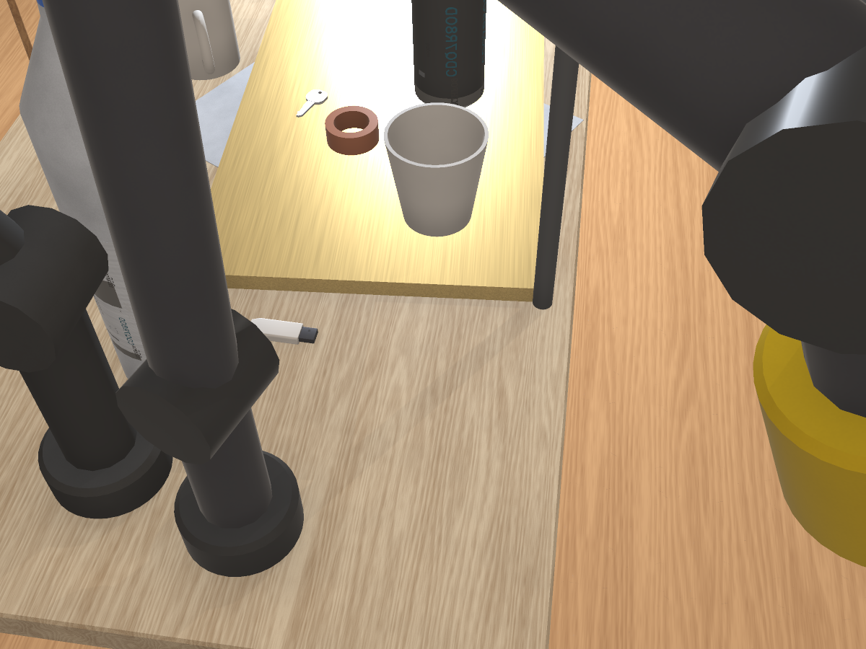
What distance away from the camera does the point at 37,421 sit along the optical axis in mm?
699

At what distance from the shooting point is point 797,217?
7.74 inches

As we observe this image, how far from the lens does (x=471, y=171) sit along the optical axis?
74.9 cm

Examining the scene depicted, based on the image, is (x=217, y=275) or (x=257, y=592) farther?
(x=257, y=592)

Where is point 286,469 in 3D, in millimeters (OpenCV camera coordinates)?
(-95, 93, 628)

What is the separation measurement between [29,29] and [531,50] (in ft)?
6.343

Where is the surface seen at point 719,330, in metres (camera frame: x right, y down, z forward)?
(0.519, 0.011, 1.771)

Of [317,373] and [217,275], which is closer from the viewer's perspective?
[217,275]

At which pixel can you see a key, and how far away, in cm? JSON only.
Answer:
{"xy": [312, 100], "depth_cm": 92.0}

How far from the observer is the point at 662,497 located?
154.1 centimetres

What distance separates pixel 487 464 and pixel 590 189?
1.448 meters

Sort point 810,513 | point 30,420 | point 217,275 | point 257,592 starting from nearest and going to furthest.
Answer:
1. point 810,513
2. point 217,275
3. point 257,592
4. point 30,420

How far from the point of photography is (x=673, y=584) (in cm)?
144.3

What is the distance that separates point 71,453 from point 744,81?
1.726 ft

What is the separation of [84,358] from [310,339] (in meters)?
0.206

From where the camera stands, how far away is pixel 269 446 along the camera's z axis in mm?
681

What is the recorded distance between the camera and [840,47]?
0.640 feet

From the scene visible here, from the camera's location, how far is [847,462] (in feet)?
0.818
